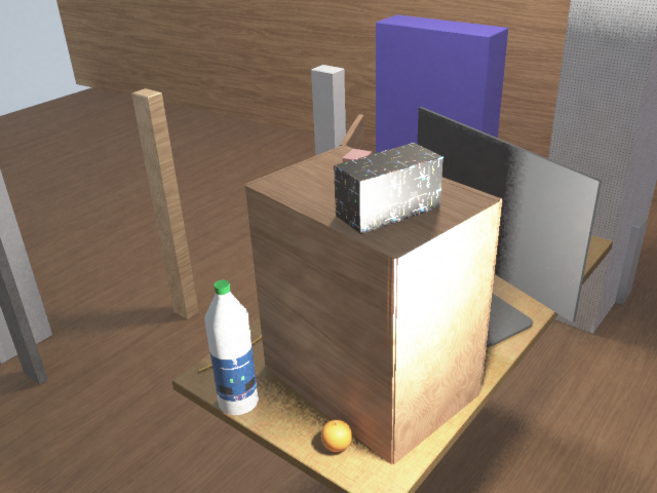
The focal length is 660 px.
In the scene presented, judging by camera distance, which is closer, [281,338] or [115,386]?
[281,338]

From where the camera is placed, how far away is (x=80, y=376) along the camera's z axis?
2.56 metres

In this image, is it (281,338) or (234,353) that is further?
(281,338)

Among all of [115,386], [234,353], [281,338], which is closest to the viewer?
[234,353]

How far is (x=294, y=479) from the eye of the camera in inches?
83.00

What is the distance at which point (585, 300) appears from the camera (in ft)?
8.63

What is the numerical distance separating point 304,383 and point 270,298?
203 millimetres

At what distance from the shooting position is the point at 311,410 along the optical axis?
1.43 metres

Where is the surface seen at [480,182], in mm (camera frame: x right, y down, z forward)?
(353, -149, 1542)

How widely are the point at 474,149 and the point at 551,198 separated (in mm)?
234

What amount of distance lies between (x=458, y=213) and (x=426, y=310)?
0.598 feet

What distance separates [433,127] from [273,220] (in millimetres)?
555

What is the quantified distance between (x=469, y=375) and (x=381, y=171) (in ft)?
1.72

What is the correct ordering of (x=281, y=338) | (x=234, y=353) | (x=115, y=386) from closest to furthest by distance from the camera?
(x=234, y=353) < (x=281, y=338) < (x=115, y=386)

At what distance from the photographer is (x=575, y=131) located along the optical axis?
2.37 m

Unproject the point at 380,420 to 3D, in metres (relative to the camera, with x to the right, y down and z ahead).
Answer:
(0.099, 0.333, 1.270)

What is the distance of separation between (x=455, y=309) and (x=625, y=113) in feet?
4.48

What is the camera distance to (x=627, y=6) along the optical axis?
208.9 centimetres

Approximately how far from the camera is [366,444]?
4.400ft

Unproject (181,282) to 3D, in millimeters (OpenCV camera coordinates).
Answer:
(-615, 152, 2757)

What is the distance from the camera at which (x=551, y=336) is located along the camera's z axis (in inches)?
105.23

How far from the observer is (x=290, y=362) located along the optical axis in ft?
4.78
